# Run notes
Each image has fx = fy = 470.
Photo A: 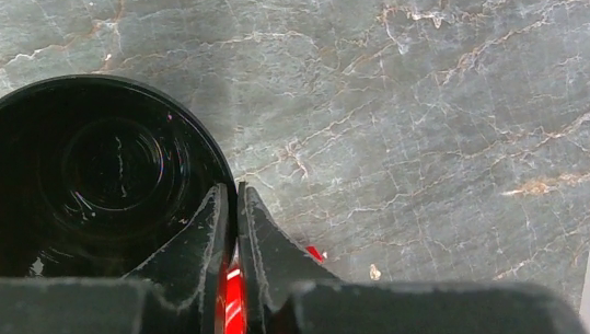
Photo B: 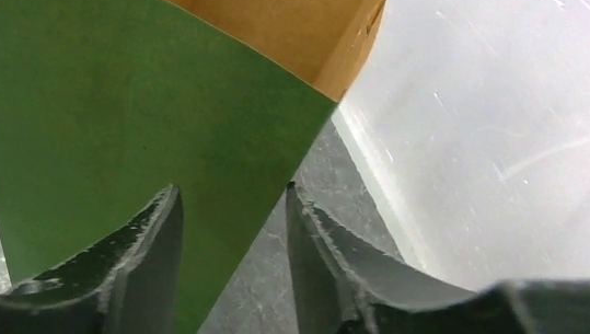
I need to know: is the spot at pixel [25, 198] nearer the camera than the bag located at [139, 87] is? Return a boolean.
false
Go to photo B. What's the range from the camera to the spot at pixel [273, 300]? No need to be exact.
The z-distance from the camera to the spot at pixel [273, 300] is 38 centimeters.
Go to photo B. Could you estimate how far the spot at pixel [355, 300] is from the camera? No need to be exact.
The spot at pixel [355, 300] sits 7 centimeters from the camera.
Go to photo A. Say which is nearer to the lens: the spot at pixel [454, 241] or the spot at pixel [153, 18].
Checking the spot at pixel [454, 241] against the spot at pixel [153, 18], the one with less depth is the spot at pixel [153, 18].
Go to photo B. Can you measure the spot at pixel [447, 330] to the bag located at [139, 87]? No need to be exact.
The distance separating the spot at pixel [447, 330] and the bag located at [139, 87] is roughly 11 centimeters.
